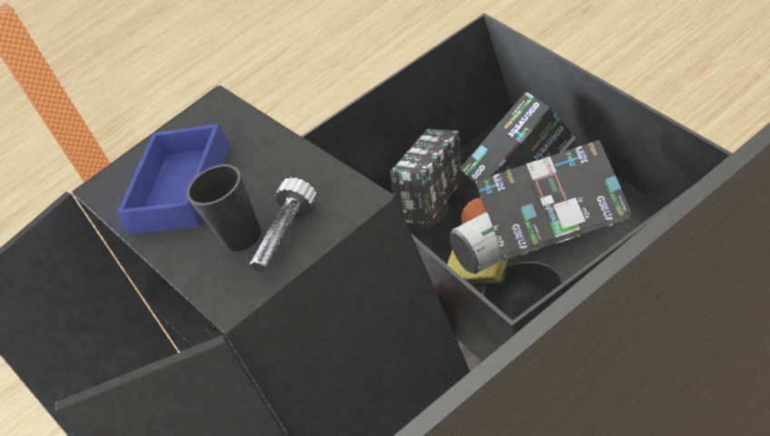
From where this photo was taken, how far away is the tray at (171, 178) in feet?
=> About 5.2 ft
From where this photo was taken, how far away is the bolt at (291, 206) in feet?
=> About 4.7 ft
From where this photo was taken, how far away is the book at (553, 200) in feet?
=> About 5.8 ft
